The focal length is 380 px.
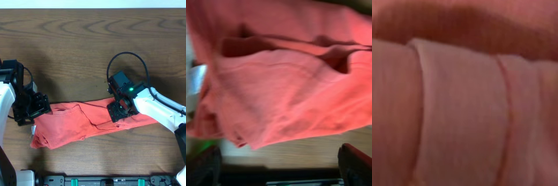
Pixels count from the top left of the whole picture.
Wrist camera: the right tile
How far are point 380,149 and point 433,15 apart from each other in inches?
1.29

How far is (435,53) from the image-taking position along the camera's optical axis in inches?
2.83

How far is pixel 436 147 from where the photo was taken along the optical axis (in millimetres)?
67

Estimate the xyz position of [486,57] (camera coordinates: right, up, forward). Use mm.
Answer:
(4, 7, 78)

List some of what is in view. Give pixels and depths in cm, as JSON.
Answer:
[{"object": "rolled sleeve hem", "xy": [436, 154], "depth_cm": 6.7}]

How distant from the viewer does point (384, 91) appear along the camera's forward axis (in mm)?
66

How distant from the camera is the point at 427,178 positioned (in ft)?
0.219

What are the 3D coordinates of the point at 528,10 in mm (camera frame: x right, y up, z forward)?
(12, 17, 85)

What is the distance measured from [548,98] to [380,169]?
0.114 feet

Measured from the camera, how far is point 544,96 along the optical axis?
0.254ft

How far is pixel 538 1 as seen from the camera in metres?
0.085

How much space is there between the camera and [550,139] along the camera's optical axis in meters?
0.077

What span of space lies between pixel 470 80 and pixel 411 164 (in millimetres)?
19

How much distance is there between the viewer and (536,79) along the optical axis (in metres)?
0.077
